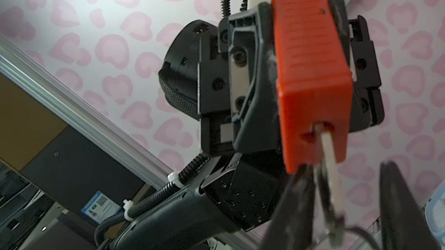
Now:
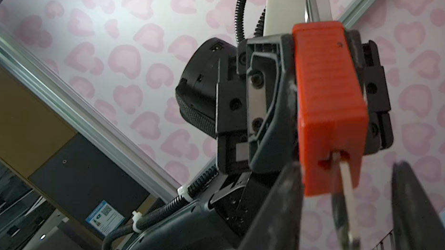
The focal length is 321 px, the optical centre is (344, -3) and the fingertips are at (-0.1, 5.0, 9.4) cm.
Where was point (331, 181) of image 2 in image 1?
[315, 155]
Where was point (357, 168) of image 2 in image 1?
[343, 141]
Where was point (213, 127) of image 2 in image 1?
[196, 108]
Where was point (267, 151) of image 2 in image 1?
[250, 129]
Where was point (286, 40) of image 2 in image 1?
[264, 8]
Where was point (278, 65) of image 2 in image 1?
[256, 36]
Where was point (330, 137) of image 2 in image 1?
[311, 108]
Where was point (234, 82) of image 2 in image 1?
[216, 62]
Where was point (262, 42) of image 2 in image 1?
[242, 17]
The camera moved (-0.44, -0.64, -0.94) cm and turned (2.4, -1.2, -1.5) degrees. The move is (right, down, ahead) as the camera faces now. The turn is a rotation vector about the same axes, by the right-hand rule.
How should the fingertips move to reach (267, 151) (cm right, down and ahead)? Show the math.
In image 1: (250, 129)
Lens distortion: small
Corrected for the turn = (250, 129) rotated by (-2.4, 1.2, 1.5) degrees = (252, 142)
Disparity in x = 252 - 267 = -15 px
Pixels from centre = 252 - 344 = -92 px
Depth = (focal length · move right - pixels from centre · move ahead) / disparity = (321 · (-0.44) - (-92) · (-0.94)) / (-15) = (-141.24 - 86.48) / (-15) = -227.72 / (-15) = 15.2 cm
Right of the camera ≈ -3.7 cm
Down from the camera ≈ 6.8 cm
Offset = (right, down, depth) - fingertips = (-3.7, 6.8, 15.2) - (-0.1, 5.0, 9.4) = (-3.6, 1.8, 5.8) cm
Is that point where the fingertips would close? no
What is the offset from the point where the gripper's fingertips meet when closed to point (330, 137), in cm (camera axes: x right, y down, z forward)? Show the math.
In image 1: (311, 108)
Lens distortion: small
Corrected for the turn = (311, 108) rotated by (-2.4, 1.2, 1.5) degrees = (314, 122)
Disparity in x = 314 - 330 = -16 px
Pixels from centre = 314 - 344 = -30 px
Depth = (focal length · move right - pixels from centre · move ahead) / disparity = (321 · (-0.44) - (-30) · (-0.94)) / (-16) = (-141.24 - 28.2) / (-16) = -169.44 / (-16) = 10.6 cm
Right of the camera ≈ -0.5 cm
Down from the camera ≈ 4.3 cm
Offset = (right, down, depth) - fingertips = (-0.5, 4.3, 10.6) - (-0.1, 5.0, 9.4) = (-0.4, -0.7, 1.2) cm
Is that point where the fingertips would close? maybe
